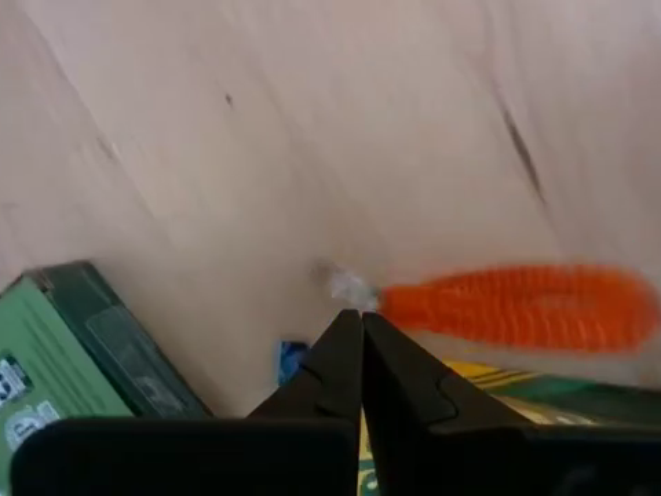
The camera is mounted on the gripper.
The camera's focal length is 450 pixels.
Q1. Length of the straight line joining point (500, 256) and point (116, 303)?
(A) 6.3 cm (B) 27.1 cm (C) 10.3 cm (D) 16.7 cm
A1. C

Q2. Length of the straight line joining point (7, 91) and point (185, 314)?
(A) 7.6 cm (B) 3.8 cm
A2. A

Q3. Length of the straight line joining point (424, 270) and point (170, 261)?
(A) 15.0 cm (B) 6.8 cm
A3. B

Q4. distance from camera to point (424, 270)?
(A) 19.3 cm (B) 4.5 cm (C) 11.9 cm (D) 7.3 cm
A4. C

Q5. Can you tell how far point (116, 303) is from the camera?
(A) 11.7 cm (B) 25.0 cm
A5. A

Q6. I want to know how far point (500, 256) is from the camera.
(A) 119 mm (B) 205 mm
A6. A

